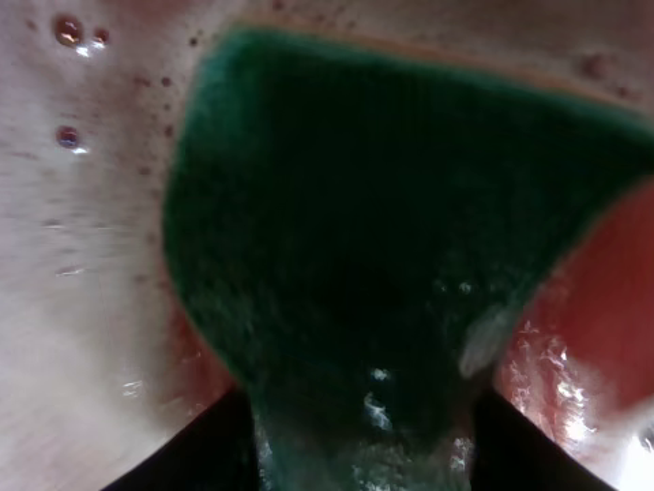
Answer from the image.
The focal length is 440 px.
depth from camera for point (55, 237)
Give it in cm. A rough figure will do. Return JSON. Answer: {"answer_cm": 8}
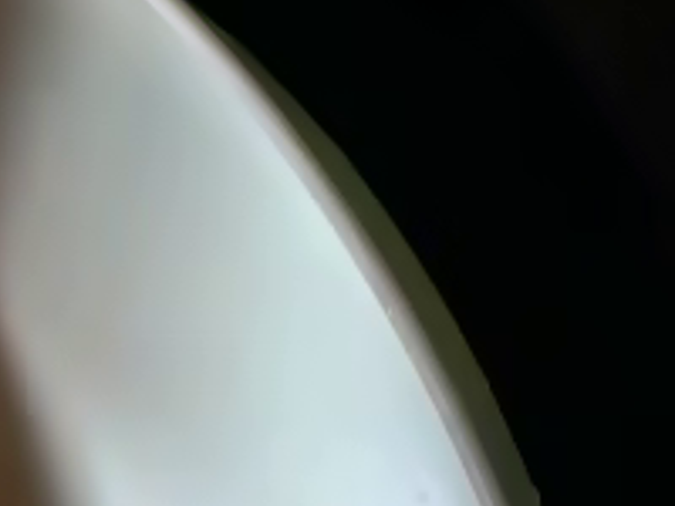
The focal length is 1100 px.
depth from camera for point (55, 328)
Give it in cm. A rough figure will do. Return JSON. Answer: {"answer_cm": 12}
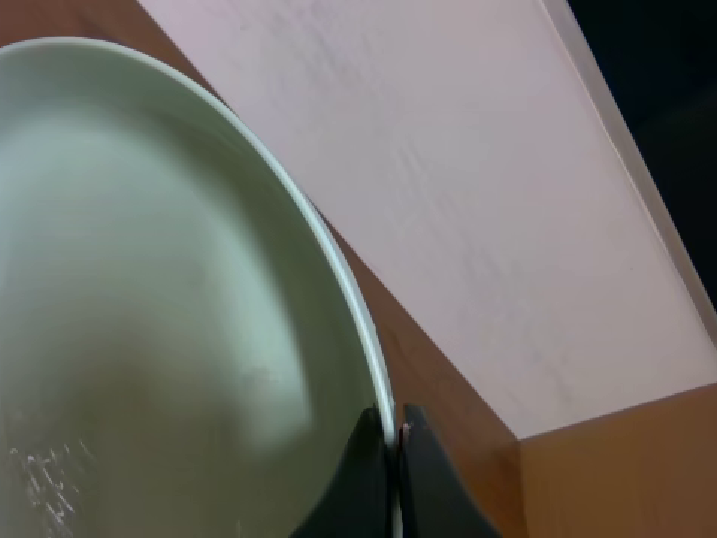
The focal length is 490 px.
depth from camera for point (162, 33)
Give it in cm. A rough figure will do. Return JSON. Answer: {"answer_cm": 55}
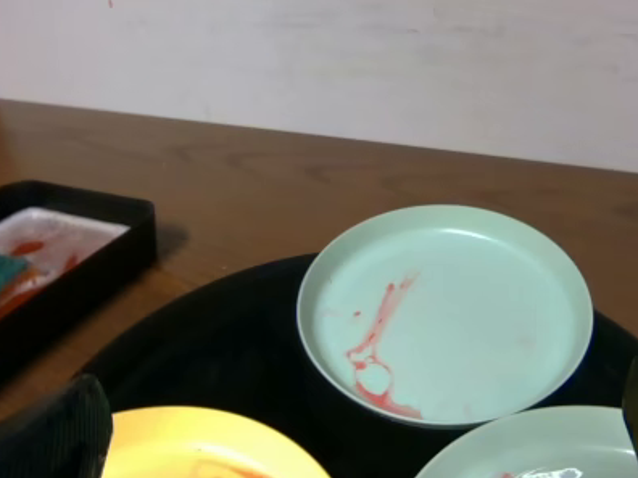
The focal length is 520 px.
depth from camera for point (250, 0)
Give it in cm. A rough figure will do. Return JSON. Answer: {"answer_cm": 63}
